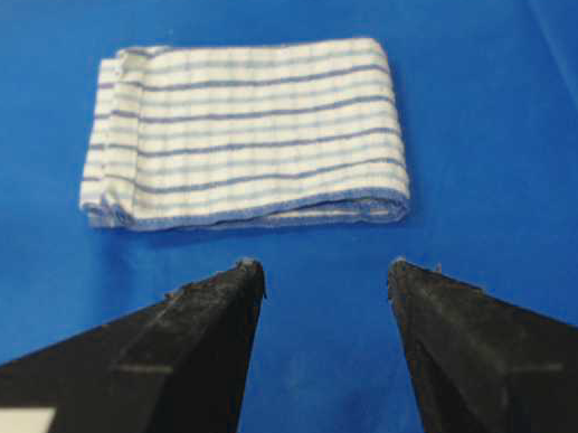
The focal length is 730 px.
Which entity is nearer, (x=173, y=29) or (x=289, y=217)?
(x=289, y=217)

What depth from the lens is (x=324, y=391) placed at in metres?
0.340

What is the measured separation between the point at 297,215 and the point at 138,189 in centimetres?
9.0

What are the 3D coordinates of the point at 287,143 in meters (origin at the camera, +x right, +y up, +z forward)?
(-0.001, 0.043, 0.433)

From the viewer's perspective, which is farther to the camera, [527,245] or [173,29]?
[173,29]

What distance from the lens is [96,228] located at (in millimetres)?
407

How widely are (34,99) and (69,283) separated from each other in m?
0.152

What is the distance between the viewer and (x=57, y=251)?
0.399m

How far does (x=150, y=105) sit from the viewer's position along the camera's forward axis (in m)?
0.454

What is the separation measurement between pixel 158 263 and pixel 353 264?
10.5 cm

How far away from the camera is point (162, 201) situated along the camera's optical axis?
407 mm

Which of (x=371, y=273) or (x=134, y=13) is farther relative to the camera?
(x=134, y=13)

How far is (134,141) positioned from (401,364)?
0.668 ft

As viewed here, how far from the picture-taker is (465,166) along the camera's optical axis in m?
0.422

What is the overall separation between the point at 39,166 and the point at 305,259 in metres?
0.174

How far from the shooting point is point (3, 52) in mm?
507

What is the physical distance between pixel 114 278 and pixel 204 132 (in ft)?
0.352

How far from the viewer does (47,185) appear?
0.429 metres

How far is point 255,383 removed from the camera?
1.130 ft

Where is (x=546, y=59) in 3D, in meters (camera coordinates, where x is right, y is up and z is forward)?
(0.169, 0.103, 0.476)

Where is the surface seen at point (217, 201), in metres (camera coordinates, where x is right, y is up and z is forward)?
(-0.040, 0.008, 0.406)
